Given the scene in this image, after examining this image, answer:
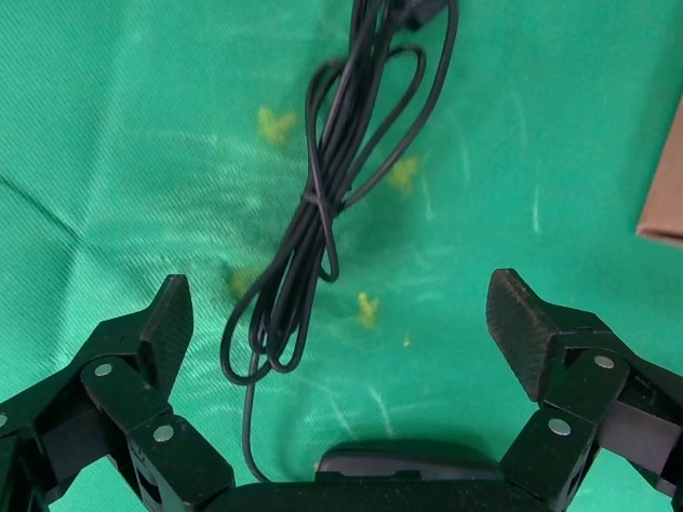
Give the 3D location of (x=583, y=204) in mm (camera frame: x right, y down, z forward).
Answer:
(114, -24, 232)

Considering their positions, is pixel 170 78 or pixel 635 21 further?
pixel 635 21

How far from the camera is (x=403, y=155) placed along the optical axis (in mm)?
193

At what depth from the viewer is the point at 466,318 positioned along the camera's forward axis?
0.221m

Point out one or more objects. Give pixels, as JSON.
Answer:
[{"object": "mouse", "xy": [409, 463]}]

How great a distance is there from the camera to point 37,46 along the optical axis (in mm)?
139

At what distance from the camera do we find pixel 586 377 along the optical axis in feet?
0.320

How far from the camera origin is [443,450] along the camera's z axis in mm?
232

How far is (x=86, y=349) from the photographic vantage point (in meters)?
0.103

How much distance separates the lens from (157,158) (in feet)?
0.518

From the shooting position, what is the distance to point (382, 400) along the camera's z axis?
215 mm

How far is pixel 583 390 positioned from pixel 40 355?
0.166 metres

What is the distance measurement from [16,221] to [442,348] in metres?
0.178

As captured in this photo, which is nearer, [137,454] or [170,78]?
[137,454]

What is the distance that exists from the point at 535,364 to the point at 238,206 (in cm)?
11.0

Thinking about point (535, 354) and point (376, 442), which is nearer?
point (535, 354)

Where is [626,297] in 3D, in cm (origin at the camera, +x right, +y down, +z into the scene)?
(14.9, 2.2, 25.6)

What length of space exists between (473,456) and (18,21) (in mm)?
257
